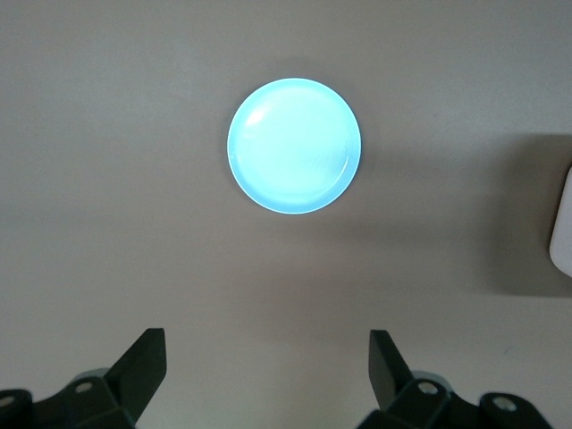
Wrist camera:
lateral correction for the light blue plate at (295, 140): Right
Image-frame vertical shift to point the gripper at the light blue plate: Up
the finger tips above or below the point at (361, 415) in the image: Above
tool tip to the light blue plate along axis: 33.9 cm
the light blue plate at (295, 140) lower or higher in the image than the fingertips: Higher
